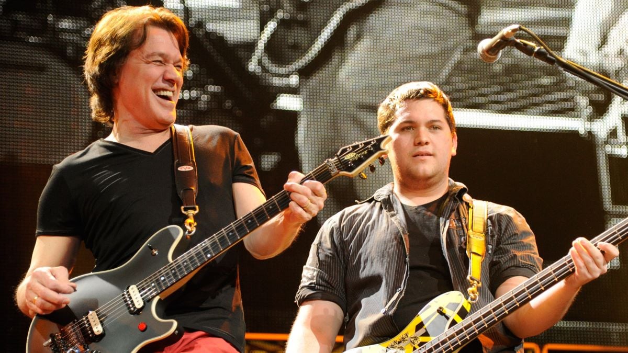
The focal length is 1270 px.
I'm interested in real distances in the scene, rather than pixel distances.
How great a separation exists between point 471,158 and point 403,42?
0.89 m

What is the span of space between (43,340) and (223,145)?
117 cm

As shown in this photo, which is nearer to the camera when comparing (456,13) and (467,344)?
(467,344)

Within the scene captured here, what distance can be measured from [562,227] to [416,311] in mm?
2654

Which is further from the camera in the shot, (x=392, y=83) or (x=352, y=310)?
(x=392, y=83)

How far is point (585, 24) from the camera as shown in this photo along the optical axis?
880 cm

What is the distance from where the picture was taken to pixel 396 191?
6562 mm

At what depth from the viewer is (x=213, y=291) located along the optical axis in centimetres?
482

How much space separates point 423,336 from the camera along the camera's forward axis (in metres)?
5.33

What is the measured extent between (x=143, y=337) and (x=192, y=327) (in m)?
0.18

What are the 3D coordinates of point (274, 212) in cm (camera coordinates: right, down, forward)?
(-15, 14, 477)

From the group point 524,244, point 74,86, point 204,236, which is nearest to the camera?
point 204,236

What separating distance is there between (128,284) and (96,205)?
53 cm

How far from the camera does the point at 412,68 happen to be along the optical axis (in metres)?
8.32

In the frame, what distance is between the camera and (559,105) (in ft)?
27.7

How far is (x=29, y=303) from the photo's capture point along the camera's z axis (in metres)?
4.70

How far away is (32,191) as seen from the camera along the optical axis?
285 inches

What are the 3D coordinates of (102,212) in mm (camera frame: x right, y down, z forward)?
(-849, 143, 5117)

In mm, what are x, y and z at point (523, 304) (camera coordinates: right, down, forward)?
(867, 529, 5277)

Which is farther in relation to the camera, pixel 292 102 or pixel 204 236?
pixel 292 102

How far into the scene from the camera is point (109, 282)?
4773 mm

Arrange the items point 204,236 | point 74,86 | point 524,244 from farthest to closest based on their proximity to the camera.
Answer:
point 74,86 → point 524,244 → point 204,236

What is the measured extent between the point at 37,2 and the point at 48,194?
2.64 meters
